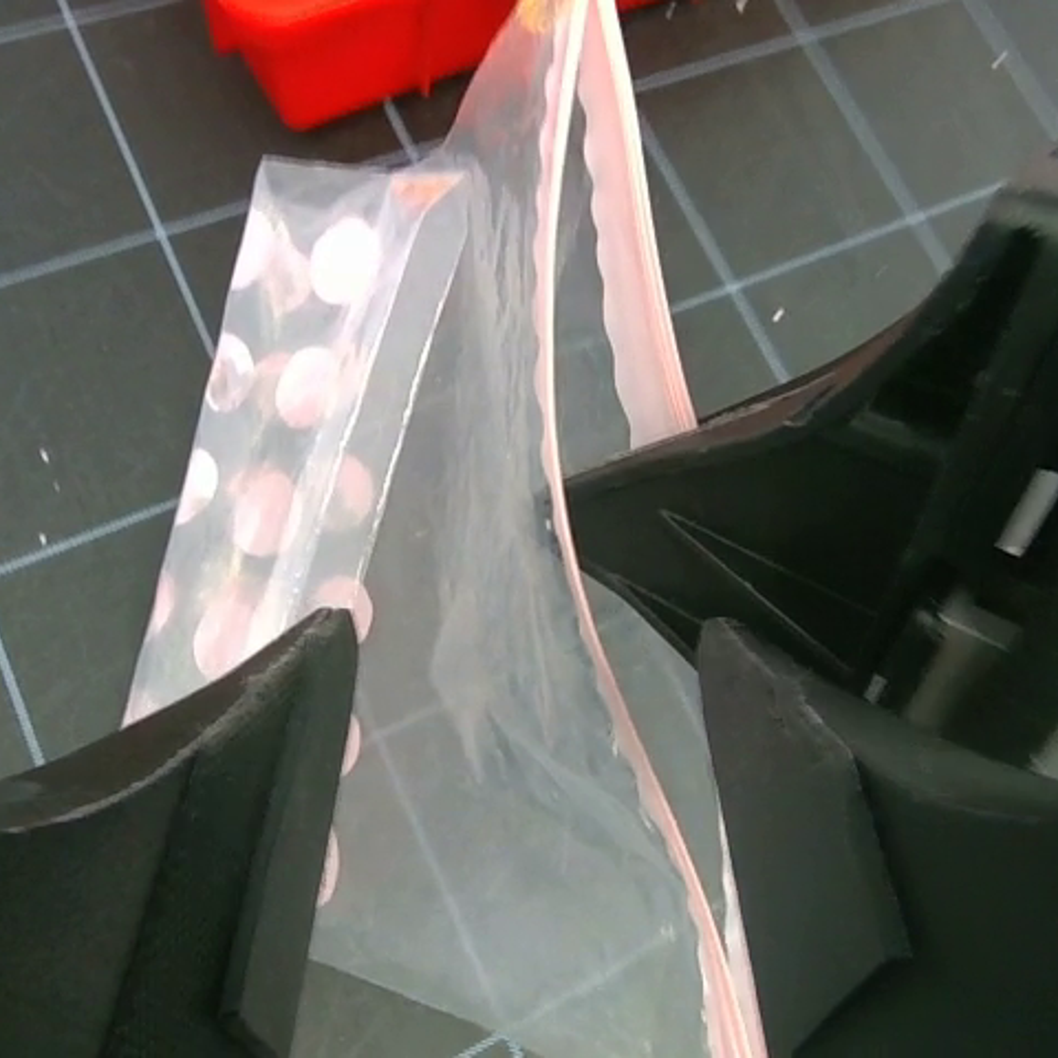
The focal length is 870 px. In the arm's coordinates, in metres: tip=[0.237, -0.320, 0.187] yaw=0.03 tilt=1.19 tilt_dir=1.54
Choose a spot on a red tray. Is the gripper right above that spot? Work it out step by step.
Red tray: at (327, 60)
Going straight down, the gripper lands at: (456, 726)
Error right in the image ≈ -0.060 m
Error up in the image ≈ 0.242 m
Image right, in the arm's axes = (cos(yaw), sin(yaw)) = (cos(0.03), sin(0.03)) = (1.000, 0.030)
Image up, in the arm's axes = (-sin(yaw), cos(yaw)) = (-0.030, 1.000)
Move = error right × image right + error up × image up = -0.060 × (1.000, 0.030) + 0.242 × (-0.030, 1.000) = (-0.067, 0.240) m
New position = tip + move = (0.237, -0.320) + (-0.067, 0.240) = (0.170, -0.080) m
Length of the move = √((-0.067)² + 0.240²) = 0.249 m
Lined up (within 0.02 m)? 0.249 ≥ 0.02, so no
